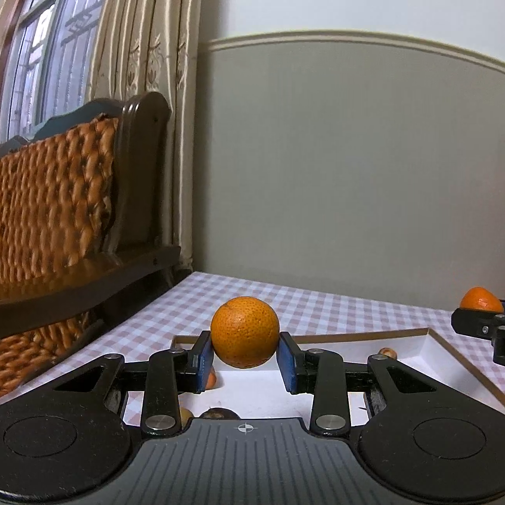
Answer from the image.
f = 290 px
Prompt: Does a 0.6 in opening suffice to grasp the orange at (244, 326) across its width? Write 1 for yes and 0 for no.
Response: 0

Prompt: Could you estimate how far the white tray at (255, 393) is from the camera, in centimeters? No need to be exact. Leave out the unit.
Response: 28

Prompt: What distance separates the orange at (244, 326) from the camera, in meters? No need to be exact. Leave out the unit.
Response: 0.13

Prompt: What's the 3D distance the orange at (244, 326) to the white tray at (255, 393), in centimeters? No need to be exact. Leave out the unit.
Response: 18

